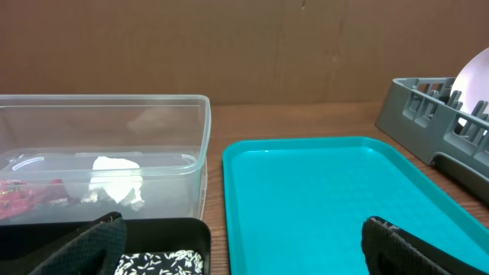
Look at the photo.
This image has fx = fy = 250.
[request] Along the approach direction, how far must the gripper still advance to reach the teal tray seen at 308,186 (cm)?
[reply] 22.5 cm.
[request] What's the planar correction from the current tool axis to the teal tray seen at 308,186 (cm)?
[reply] Right by 9.2 cm, down by 15.0 cm.
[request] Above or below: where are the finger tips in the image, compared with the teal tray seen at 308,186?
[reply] Below.
